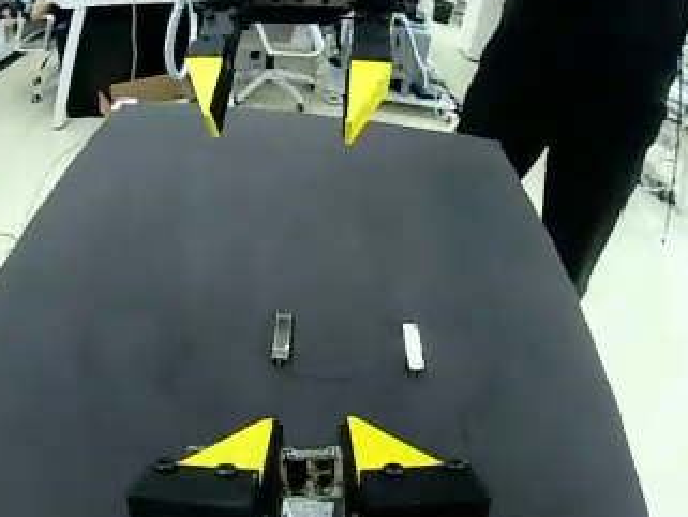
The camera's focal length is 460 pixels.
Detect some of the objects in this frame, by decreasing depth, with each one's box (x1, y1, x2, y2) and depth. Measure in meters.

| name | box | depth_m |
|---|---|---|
| white office chair | [236, 24, 326, 112] | 2.325 |
| white office chair | [13, 13, 60, 103] | 2.279 |
| cardboard box | [109, 75, 195, 112] | 2.038 |

